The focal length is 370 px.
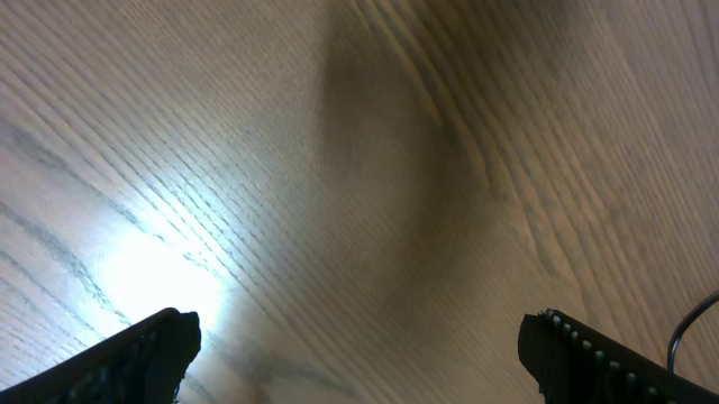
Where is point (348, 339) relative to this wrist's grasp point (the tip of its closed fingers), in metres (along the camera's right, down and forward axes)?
(-0.009, 0.071, 0.183)

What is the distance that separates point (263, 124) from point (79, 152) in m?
0.109

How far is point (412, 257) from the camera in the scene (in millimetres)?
272

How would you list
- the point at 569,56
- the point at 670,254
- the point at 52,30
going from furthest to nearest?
the point at 670,254 → the point at 569,56 → the point at 52,30

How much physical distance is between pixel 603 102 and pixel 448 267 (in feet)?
0.560

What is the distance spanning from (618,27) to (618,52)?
1.7 centimetres

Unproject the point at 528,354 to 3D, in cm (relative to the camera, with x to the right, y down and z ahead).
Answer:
(4.7, 4.3, 10.3)

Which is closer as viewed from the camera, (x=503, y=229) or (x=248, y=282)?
(x=248, y=282)

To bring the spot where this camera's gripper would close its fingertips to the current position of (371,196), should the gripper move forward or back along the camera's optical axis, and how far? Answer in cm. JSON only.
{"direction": "forward", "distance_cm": 16.0}

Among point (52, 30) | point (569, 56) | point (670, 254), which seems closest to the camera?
point (52, 30)

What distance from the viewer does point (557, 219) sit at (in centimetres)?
28.8

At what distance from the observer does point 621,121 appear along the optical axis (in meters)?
0.279

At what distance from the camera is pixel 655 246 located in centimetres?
31.4

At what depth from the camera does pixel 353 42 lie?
22.9 centimetres

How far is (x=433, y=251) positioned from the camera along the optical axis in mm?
274

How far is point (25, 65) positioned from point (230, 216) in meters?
0.137

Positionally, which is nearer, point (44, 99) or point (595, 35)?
point (44, 99)

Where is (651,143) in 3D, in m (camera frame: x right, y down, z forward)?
(0.231, -0.048, 0.289)

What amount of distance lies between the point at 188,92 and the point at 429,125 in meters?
0.155

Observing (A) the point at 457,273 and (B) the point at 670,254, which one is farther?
(B) the point at 670,254

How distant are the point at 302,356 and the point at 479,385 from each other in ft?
0.513

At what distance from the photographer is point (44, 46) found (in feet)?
0.654

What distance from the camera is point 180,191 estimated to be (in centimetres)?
23.0

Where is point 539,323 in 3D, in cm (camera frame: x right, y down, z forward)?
(4.6, 3.2, 9.5)

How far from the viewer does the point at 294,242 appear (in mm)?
252

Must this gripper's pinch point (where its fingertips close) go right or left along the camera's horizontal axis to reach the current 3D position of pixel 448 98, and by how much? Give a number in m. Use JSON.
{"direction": "right", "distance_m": 0.060}

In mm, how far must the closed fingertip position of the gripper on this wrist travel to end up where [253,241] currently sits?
168
